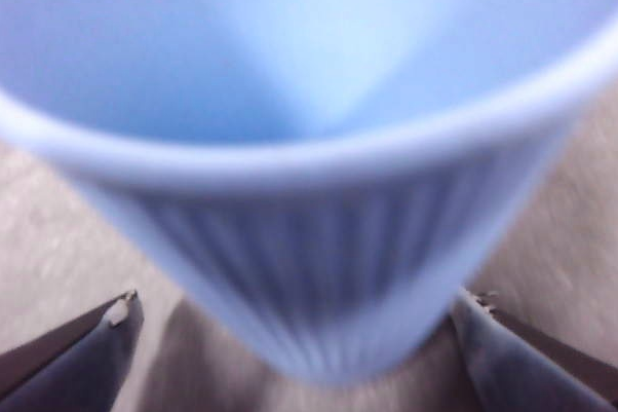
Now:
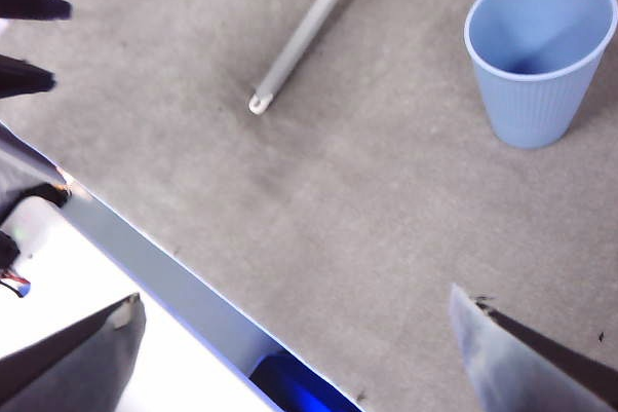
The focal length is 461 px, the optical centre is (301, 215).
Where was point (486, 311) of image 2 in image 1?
on the gripper
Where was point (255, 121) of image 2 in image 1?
out of view
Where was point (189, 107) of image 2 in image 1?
out of view
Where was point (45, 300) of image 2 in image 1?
out of view
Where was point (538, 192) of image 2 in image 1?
out of view
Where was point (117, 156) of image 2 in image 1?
out of view
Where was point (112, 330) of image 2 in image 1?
on the gripper
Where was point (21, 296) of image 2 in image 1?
out of view
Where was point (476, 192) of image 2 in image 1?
out of view
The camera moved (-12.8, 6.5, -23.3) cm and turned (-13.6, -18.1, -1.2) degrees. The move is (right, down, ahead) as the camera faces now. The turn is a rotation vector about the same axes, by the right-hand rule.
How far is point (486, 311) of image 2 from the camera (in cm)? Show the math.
Match in image 1: it moves with the camera, so can't triangulate
Depth by eye ≈ 9.3 cm
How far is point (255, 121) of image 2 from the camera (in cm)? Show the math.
Match in image 1: out of view, so can't triangulate
Depth by eye ≈ 46.5 cm
